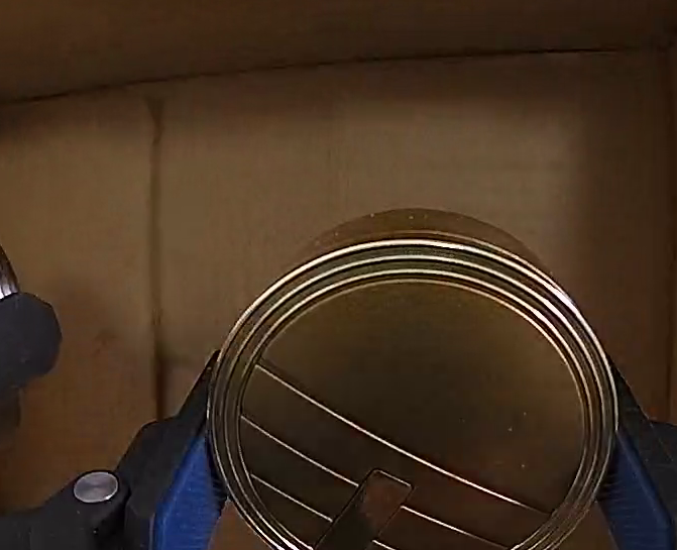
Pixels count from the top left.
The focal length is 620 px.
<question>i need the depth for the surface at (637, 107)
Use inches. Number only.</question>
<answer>7.7</answer>
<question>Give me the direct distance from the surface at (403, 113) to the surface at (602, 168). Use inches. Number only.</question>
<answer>3.0</answer>
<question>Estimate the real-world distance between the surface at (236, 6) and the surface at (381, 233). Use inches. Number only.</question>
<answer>4.3</answer>
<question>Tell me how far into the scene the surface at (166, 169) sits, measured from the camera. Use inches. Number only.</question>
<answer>10.4</answer>
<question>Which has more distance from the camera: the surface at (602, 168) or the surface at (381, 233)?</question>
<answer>surface at (602, 168)</answer>
